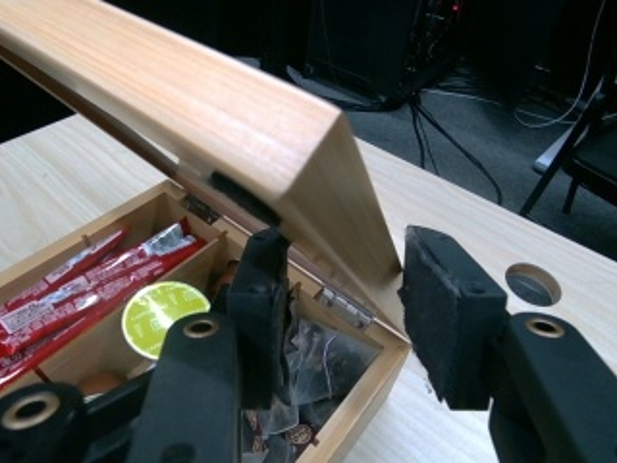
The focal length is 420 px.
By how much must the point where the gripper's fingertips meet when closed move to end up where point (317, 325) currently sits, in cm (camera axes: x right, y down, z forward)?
(-0.4, 5.4, 15.9)

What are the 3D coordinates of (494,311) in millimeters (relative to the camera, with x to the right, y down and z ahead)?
(31, 14, 70)

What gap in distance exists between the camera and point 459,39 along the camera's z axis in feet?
6.67

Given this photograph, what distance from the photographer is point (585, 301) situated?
375 millimetres

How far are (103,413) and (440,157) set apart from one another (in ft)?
5.49

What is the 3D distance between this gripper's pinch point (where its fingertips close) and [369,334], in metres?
0.15

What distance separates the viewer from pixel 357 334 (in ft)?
0.84

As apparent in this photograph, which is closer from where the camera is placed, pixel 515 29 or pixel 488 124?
pixel 515 29

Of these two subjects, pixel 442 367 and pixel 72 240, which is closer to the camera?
pixel 442 367

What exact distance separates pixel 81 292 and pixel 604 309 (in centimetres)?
42.0

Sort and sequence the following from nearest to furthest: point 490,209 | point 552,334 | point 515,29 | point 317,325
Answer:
point 552,334 < point 317,325 < point 490,209 < point 515,29

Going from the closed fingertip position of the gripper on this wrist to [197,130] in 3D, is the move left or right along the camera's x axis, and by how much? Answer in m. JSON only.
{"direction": "left", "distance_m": 0.022}

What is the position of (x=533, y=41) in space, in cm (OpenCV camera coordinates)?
(81.8, -69.2, 151.1)

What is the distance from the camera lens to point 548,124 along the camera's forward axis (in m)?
1.78

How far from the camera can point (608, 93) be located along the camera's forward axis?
908mm

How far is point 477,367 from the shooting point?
0.07 meters

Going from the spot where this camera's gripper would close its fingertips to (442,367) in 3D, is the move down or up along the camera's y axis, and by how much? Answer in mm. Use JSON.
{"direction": "down", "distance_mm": 19}

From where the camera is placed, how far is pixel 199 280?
11.91 inches

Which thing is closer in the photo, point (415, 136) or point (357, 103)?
point (415, 136)

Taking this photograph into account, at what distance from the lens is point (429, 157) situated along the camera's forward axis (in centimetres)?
160.7

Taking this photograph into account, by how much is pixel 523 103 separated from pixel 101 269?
2.11m

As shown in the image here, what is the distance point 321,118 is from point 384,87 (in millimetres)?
1831

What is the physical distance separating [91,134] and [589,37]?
1959 mm

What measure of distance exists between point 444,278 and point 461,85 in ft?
7.25

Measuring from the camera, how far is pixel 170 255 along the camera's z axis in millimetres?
300

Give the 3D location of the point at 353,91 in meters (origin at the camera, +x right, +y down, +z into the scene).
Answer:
(0.200, -0.619, 1.851)

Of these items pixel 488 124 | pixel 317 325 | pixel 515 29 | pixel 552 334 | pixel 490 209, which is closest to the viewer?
pixel 552 334
